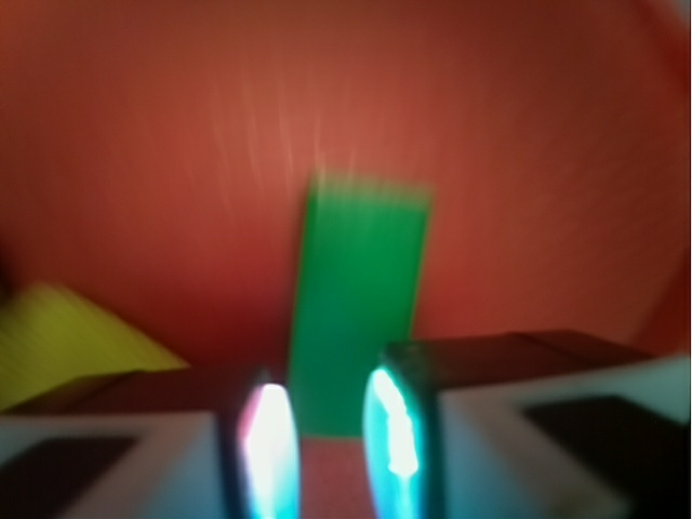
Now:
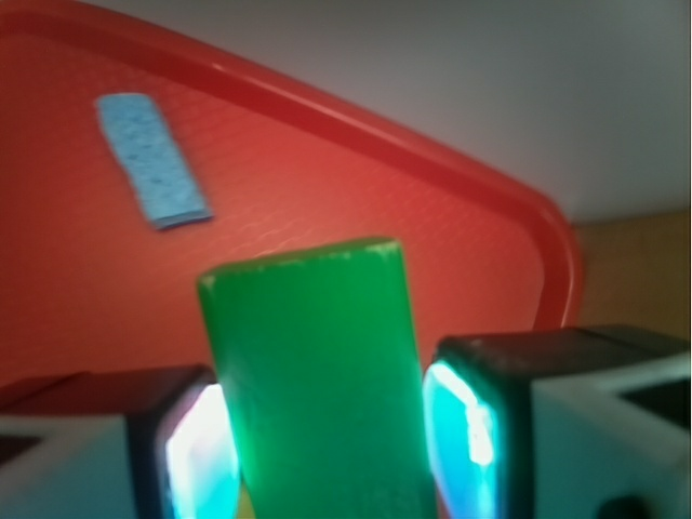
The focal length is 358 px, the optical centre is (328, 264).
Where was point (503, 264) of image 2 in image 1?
[665, 201]
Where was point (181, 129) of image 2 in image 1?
out of view
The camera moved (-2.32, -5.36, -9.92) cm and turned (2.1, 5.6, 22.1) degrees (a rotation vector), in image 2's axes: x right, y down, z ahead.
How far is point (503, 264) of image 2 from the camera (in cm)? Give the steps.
Match in image 1: (665, 201)
Lens distortion: too large to triangulate
Depth by eye ≈ 21.5 cm
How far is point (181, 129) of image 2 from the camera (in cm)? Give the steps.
Match in image 1: out of view, so can't triangulate
Depth by eye ≈ 16.9 cm
